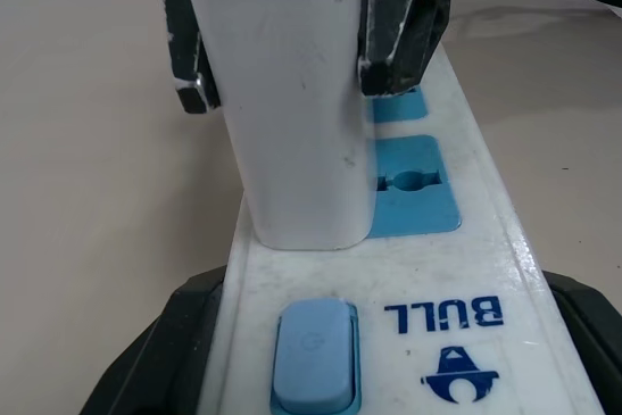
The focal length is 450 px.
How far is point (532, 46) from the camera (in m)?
0.200
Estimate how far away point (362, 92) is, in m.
0.065
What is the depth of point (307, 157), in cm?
7.1
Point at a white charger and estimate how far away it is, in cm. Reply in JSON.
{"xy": [291, 104], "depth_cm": 6.5}
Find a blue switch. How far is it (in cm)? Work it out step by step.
Position in the image: (316, 357)
Opposite edges: (274, 360), (358, 360)
Size in pixels = 358 - 274 = 84 px
Physical size ≈ 1.2 cm
Depth = focal length * physical size / size in pixels = 450 * 1.2 / 84 = 6.4 cm
